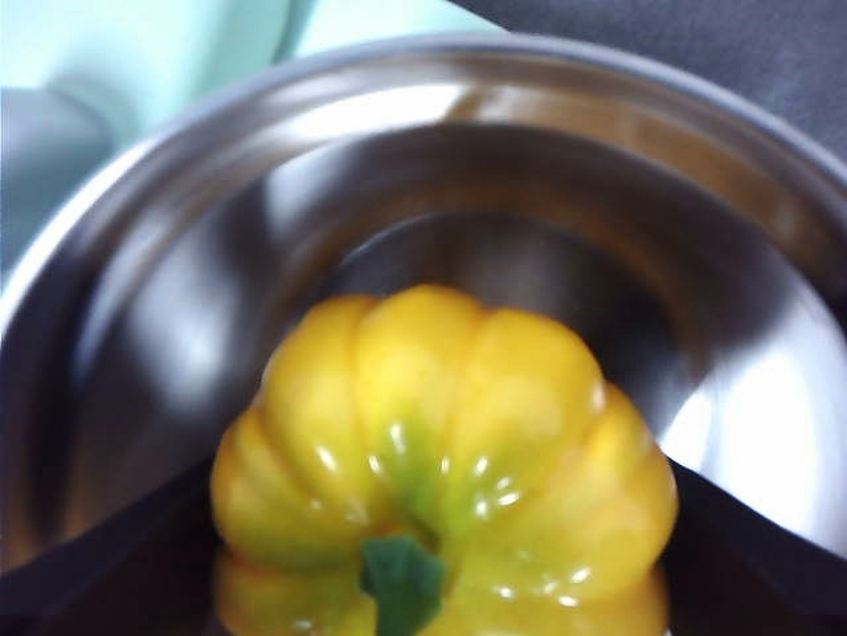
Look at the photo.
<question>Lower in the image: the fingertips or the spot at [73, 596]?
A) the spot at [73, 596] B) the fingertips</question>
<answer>A</answer>
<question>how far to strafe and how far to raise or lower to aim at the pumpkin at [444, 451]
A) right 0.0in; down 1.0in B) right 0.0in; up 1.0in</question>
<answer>B</answer>
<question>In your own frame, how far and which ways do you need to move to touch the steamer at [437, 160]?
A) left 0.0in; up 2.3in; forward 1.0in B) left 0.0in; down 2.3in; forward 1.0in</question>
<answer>A</answer>
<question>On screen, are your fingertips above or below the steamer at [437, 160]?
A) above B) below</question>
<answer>B</answer>
